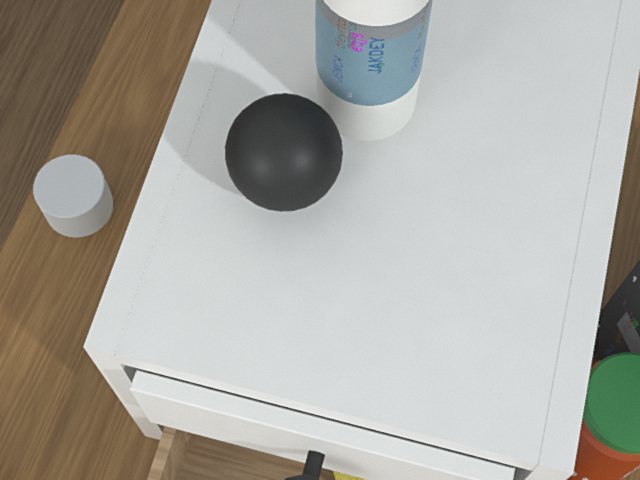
The distance from the camera to the cylinder @ 73,195 is seven hundred eighty-eight millimetres.
In this image, the depth of the ball @ 283,152 is roughly five hundred thirty-four millimetres.
Going straight from the cylinder @ 73,195 to the ball @ 283,152 covers three hundred five millimetres.
